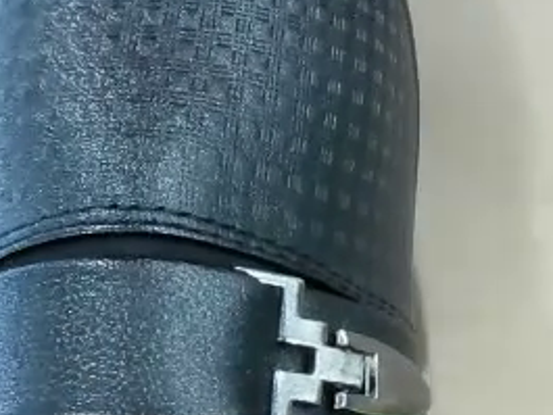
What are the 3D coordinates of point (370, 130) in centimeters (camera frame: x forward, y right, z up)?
(12.5, 1.5, 1.3)

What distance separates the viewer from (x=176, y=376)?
98 mm

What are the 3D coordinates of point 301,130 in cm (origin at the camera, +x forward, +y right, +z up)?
(11.6, 0.4, 1.2)

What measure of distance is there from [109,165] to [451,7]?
280mm

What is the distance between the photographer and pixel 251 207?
11.0cm

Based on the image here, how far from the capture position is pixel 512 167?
32.9cm

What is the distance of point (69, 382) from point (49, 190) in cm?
2.8

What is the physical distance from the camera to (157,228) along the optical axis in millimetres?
106

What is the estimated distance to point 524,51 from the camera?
33.4 centimetres

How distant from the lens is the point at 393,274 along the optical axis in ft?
0.408

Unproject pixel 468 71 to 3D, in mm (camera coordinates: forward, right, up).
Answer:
(343, 88, 65)

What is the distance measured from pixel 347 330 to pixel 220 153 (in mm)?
32

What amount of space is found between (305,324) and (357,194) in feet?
0.083

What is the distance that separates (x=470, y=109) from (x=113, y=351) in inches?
10.80

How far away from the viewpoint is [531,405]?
1.022 feet

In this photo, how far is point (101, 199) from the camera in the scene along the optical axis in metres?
0.107

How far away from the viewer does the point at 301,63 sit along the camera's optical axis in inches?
4.64

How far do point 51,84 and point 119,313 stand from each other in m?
0.038
